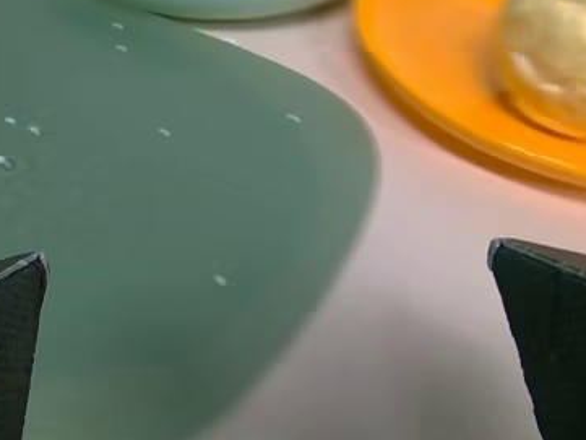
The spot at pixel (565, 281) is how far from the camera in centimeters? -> That's 9 cm.
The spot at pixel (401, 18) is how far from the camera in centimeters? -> That's 31 cm.
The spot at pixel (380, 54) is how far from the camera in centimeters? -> That's 27 cm.
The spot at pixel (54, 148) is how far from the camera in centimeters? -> That's 22 cm.
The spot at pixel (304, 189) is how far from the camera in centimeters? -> That's 22 cm.
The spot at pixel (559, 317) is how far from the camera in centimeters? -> That's 9 cm.
